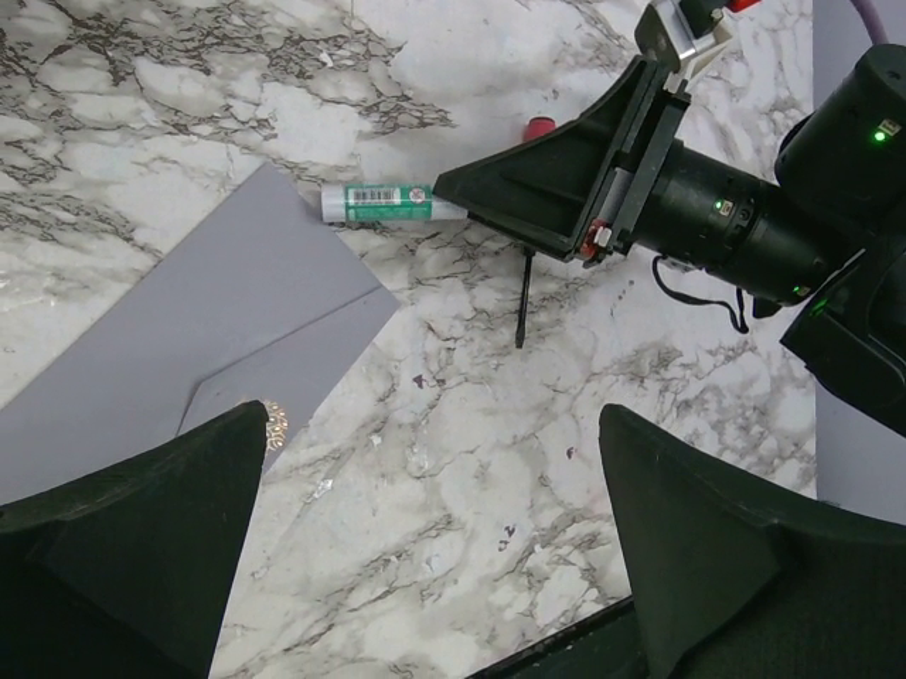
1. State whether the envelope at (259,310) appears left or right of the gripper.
Left.
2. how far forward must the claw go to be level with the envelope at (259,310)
~0.123 m.
